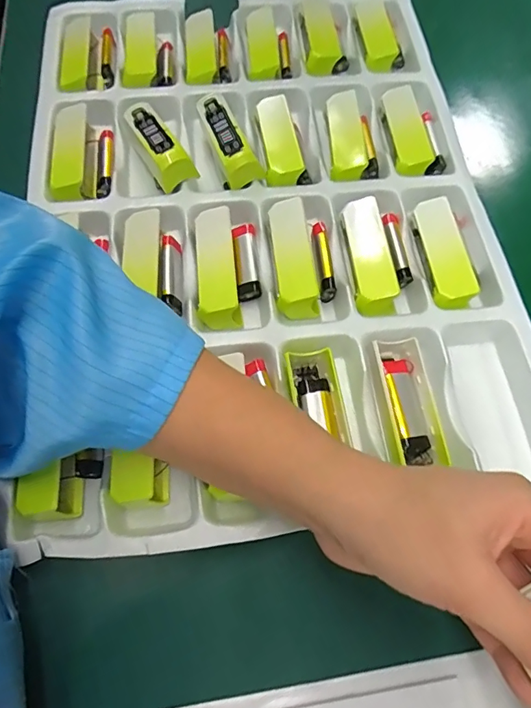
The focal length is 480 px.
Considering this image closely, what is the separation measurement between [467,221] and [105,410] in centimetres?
27.8

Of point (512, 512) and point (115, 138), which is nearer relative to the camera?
point (512, 512)

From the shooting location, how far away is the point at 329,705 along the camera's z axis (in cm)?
22.1

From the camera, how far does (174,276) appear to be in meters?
0.318

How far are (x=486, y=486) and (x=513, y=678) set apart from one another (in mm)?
74

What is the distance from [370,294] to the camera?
0.972 ft

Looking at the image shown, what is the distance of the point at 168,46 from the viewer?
0.411 m

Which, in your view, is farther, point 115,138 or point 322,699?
point 115,138

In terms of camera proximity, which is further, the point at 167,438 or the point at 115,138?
the point at 115,138

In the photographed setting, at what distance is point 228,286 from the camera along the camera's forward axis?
11.55 inches

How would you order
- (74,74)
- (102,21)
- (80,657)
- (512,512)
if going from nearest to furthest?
(512,512) < (80,657) < (74,74) < (102,21)

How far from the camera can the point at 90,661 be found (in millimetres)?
234

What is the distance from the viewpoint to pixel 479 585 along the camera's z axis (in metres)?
0.163

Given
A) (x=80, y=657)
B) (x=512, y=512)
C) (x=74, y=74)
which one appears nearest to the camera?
(x=512, y=512)

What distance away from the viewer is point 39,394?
20.4 centimetres

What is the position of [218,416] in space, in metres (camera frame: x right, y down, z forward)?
(-0.020, 0.027, 0.203)

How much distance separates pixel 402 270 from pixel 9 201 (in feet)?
0.748

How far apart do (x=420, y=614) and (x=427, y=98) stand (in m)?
0.370

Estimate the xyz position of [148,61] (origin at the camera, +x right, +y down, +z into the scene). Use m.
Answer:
(-0.090, -0.227, 0.379)

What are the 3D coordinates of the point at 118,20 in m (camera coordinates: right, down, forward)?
(-0.124, -0.282, 0.415)

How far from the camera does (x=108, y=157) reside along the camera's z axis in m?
0.359

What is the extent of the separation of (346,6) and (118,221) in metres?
0.292

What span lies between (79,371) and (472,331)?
0.230 metres
